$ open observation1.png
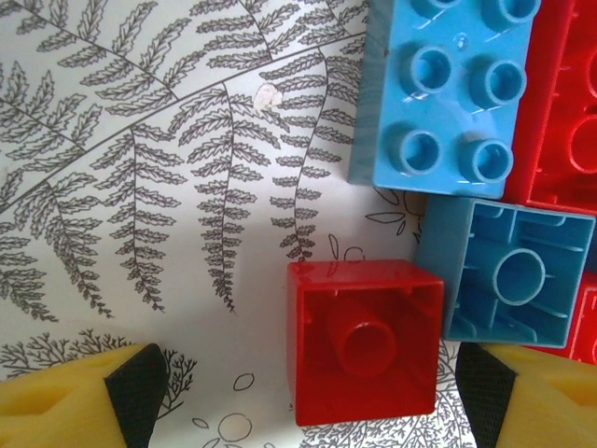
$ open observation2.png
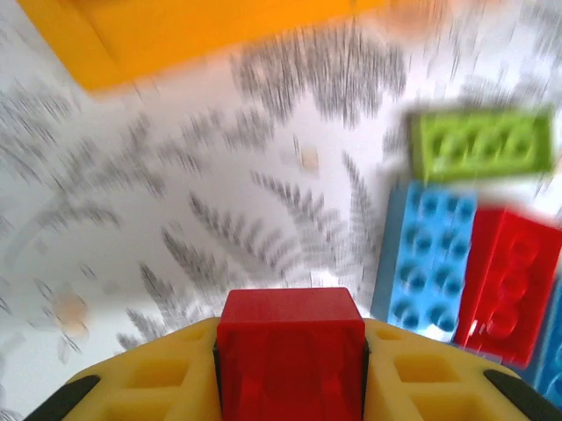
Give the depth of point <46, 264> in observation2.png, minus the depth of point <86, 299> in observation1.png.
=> 0.058 m
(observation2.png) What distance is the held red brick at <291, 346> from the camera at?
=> 0.071 m
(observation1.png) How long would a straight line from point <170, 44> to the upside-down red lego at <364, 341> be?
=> 0.084 m
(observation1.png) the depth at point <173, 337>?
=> 0.094 m
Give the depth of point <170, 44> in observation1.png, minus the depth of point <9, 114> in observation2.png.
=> -0.061 m
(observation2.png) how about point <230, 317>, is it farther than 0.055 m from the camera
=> yes
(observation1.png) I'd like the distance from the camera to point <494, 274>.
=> 0.081 m
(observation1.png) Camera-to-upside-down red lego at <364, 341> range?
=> 0.088 m
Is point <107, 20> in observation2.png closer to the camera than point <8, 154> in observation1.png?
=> no
